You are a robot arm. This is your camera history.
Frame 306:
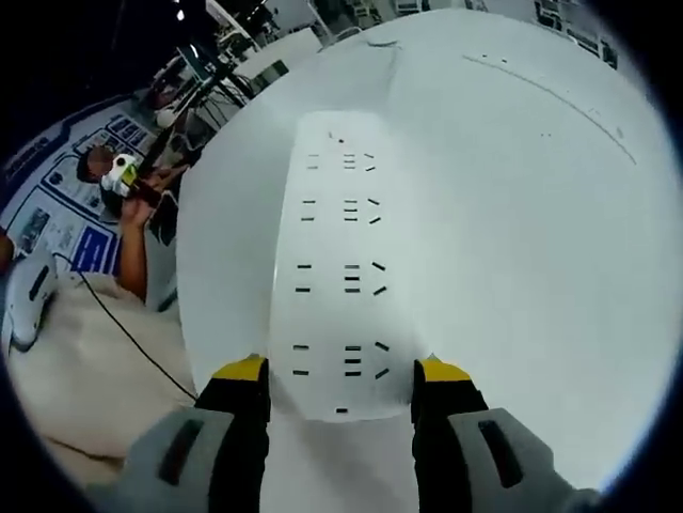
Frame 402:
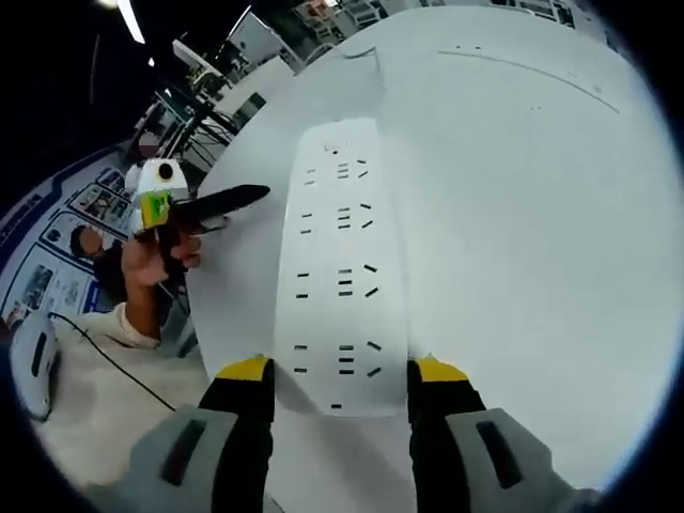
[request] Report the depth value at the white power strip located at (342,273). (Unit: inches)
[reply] 5in
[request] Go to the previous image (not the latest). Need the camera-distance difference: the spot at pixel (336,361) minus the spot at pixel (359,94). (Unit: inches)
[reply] -6in
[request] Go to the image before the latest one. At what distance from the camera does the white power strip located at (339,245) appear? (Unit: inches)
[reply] 5in
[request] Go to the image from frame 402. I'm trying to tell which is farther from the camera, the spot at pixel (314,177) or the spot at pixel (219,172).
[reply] the spot at pixel (219,172)
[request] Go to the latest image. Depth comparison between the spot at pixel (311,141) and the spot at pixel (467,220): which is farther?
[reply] the spot at pixel (311,141)
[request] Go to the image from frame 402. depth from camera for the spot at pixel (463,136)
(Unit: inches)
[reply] 6in
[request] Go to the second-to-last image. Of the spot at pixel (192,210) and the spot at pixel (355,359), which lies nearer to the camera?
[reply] the spot at pixel (355,359)
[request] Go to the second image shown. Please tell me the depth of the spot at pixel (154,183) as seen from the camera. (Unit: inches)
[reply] 7in
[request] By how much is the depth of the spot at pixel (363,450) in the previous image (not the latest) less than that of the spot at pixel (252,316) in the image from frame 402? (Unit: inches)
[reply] 4in
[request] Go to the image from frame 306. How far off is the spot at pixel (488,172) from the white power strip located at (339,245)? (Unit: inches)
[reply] 5in
